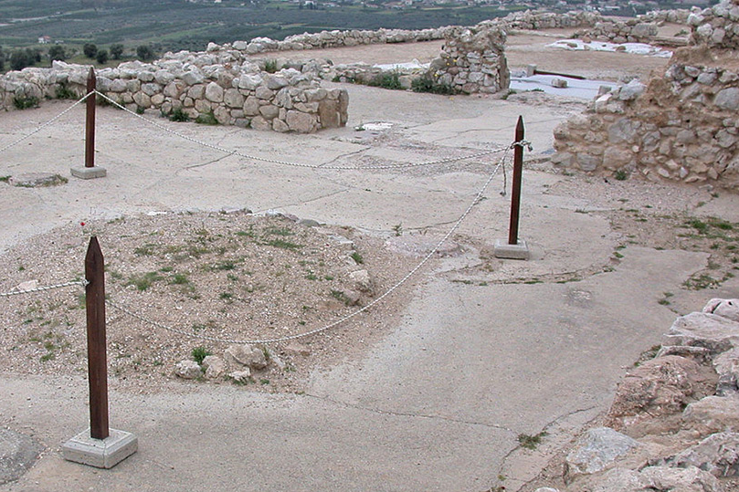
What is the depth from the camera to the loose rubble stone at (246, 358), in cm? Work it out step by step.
Edges: (225, 349), (268, 364)
Physical span across the line of sight ≈ 32.5 cm
Span in pixels = √((268 − 225)² + (364 − 349)²) = 46 px
Focal length ≈ 920 px
Distance = focal length × physical span / span in pixels = 920 × 32.5 / 46 = 650.0 cm
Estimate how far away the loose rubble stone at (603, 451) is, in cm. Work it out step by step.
Edges: (566, 474), (627, 435)
Physical span across the line of sight ≈ 35.8 cm
Span in pixels = √((627 − 566)² + (474 − 435)²) = 72 px
Distance = focal length × physical span / span in pixels = 920 × 35.8 / 72 = 457.4 cm
